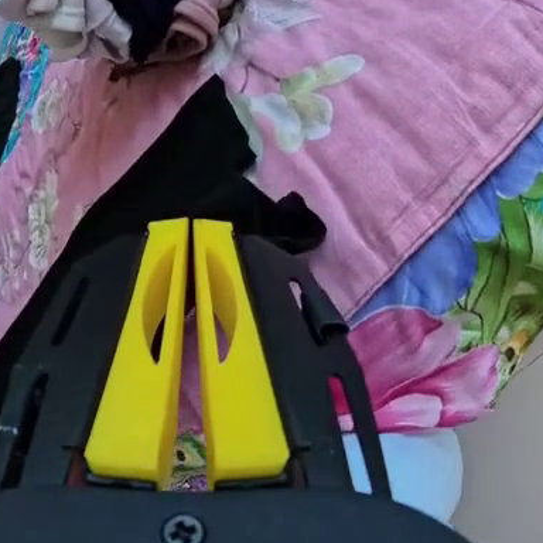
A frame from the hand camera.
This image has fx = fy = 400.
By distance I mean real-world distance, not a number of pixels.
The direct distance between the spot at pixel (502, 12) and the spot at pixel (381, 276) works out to 0.195 m.
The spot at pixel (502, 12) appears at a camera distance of 0.208 m.
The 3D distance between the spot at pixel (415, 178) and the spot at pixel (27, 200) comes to 0.778 m.
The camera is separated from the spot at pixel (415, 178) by 0.249 m.
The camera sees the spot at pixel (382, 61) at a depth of 0.265 m.
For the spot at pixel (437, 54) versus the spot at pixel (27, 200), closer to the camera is the spot at pixel (437, 54).
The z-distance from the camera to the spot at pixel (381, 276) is 0.268 m.
